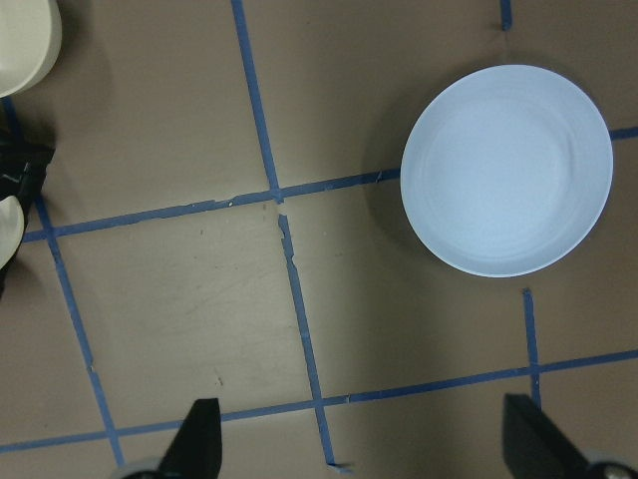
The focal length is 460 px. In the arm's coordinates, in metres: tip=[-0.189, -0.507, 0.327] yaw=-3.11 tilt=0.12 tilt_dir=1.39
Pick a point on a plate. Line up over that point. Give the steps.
Plate: at (508, 164)
Going straight down, the gripper lands at: (341, 228)
Error right in the picture ≈ 0.164 m
Error up in the picture ≈ 0.065 m
Picture right, in the arm's axes = (cos(yaw), sin(yaw)) = (cos(-3.11), sin(-3.11)) = (-1.000, -0.032)
Picture up, in the arm's axes = (-sin(yaw), cos(yaw)) = (0.032, -1.000)
Move = error right × picture right + error up × picture up = 0.164 × (-1.000, -0.032) + 0.065 × (0.032, -1.000) = (-0.162, -0.070) m
Goal = tip + move = (-0.189, -0.507) + (-0.162, -0.070) = (-0.351, -0.577) m
Distance to move = √((-0.162)² + (-0.070)²) = 0.176 m
Lined up to begin with (within 0.02 m)? 0.176 ≥ 0.02, so no
